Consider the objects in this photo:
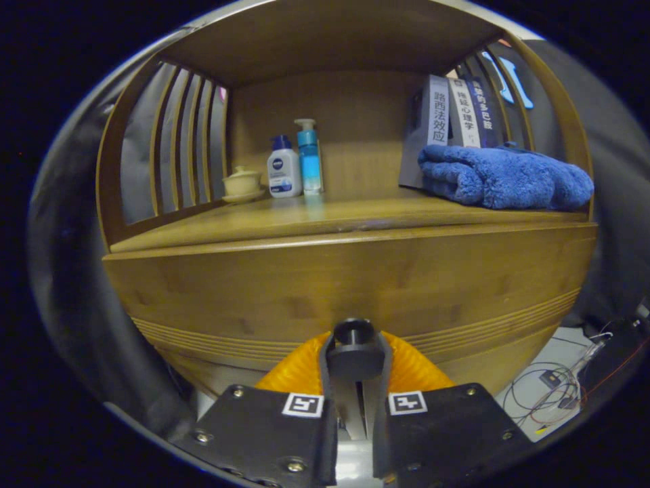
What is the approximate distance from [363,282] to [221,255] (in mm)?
93

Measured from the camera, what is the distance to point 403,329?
13.8 centimetres

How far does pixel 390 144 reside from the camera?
438 mm

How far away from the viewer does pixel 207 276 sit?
140 millimetres

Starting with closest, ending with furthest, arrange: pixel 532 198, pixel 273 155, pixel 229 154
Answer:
pixel 532 198 < pixel 273 155 < pixel 229 154

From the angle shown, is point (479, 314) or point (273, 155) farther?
point (273, 155)

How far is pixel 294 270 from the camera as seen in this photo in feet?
0.432

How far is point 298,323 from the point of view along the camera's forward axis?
142mm

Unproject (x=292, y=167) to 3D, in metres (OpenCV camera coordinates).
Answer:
(-0.065, -0.162, 0.390)

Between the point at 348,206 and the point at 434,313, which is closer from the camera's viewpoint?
the point at 434,313

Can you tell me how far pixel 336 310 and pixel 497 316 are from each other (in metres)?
0.136

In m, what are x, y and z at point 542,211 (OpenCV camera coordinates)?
(0.181, -0.036, 0.118)

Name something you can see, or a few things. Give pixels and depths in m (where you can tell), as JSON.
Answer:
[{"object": "folded blue towel", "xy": [504, 177], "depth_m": 0.118}, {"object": "small lidded cup", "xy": [244, 183], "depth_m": 0.397}, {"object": "blue pump bottle", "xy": [309, 157], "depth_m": 0.396}, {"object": "white bottle", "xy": [284, 168], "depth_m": 0.391}, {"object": "wooden countertop", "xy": [298, 217]}]

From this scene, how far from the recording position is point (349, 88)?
1.303 ft

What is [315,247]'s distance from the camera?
12.7 centimetres

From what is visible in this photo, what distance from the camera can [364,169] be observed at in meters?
0.464

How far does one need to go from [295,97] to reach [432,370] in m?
0.589

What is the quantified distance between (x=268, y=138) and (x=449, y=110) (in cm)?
38.7
